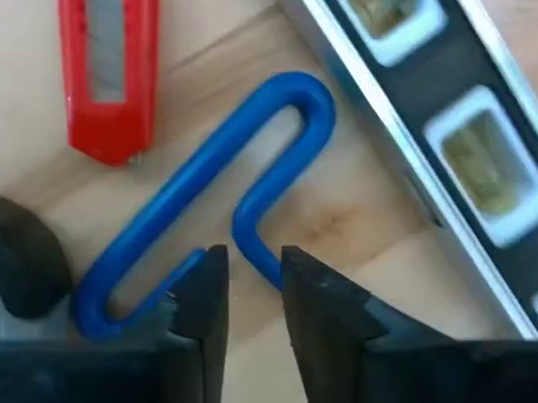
Robot, is the blue bent-loop tool handle under 10 cm from your finger tips? Answer yes or no.
=> yes
Determine the lateral and vertical displacement of the end effector required to align it with the red utility knife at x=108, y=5 in the gripper's own frame. Report lengths in centimetres.
=> 4.1 left; 6.8 up
how far away is the red utility knife from the camera in this shot
Report lengths in centimetres. Leave out the unit.
=> 10.4
